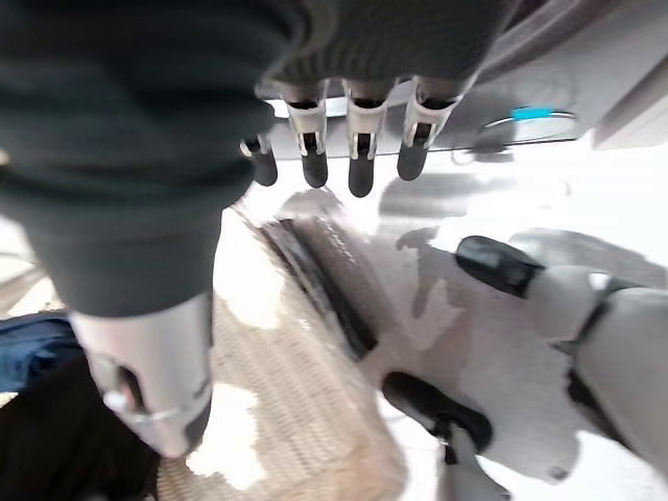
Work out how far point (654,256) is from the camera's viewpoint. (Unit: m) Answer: ~0.496 m
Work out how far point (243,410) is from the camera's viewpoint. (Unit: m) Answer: ~0.374 m
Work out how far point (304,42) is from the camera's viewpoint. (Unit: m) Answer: ~0.063 m
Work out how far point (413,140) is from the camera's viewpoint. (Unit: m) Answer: ~0.153 m
